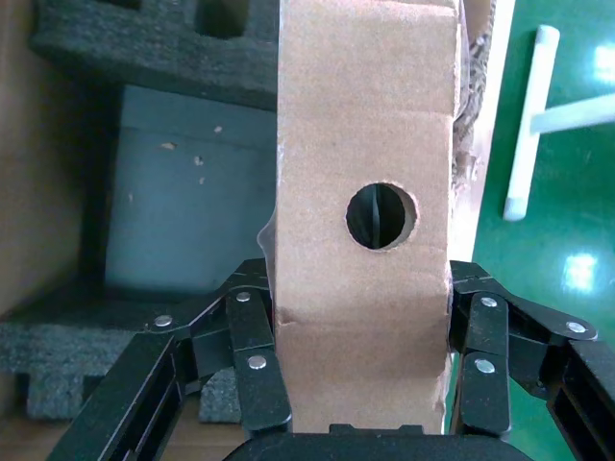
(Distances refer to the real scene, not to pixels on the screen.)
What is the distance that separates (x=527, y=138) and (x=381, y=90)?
1.21 metres

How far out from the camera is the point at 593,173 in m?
1.22

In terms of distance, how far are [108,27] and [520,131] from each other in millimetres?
1115

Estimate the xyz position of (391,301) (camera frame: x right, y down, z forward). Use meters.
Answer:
(0.024, 0.020, 0.118)

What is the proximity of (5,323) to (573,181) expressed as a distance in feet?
4.49

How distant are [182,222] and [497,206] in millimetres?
1003

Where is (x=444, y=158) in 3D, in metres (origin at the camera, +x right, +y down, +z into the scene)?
(0.038, -0.020, 0.113)

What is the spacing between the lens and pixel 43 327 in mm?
341

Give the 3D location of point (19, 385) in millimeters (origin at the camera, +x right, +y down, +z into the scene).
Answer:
(-247, 134, 371)

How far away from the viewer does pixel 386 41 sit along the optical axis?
109mm

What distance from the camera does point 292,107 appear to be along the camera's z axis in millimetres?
110

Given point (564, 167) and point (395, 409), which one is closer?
point (395, 409)

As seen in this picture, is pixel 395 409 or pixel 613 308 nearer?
pixel 395 409

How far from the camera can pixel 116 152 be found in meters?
0.43

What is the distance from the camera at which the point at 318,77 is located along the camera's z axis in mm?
109

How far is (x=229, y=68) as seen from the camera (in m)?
0.35

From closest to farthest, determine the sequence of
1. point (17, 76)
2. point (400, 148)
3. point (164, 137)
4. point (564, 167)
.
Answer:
1. point (400, 148)
2. point (17, 76)
3. point (164, 137)
4. point (564, 167)

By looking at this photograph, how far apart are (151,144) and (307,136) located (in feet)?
1.18

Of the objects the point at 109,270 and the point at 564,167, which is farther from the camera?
the point at 564,167

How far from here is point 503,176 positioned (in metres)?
1.17

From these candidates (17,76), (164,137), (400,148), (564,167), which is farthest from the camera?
(564,167)

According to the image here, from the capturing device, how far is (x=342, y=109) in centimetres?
11.0

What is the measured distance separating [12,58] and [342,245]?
1.079 ft
